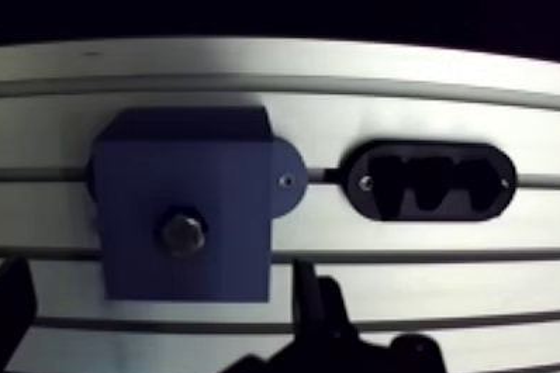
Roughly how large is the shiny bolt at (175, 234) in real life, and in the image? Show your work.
Real size ≈ 1.9 cm
Endpoints: (159, 234), (204, 234)
Size in pixels = 204 - 159 = 45 px
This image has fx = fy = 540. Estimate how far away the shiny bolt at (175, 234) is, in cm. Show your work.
Depth = focal length × real size / size in pixels = 540 × 1.9 / 45 = 22.8 cm
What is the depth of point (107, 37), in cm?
26.3
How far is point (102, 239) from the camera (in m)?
0.228
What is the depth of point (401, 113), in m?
0.281
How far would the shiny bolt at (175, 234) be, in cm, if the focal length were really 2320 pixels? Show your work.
Depth = focal length × real size / size in pixels = 2320 × 1.9 / 45 = 98.0 cm
